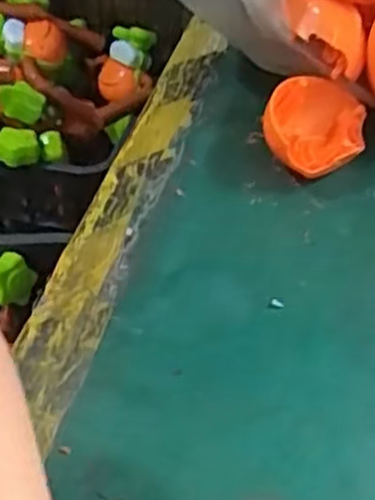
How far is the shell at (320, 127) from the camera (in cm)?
54.8
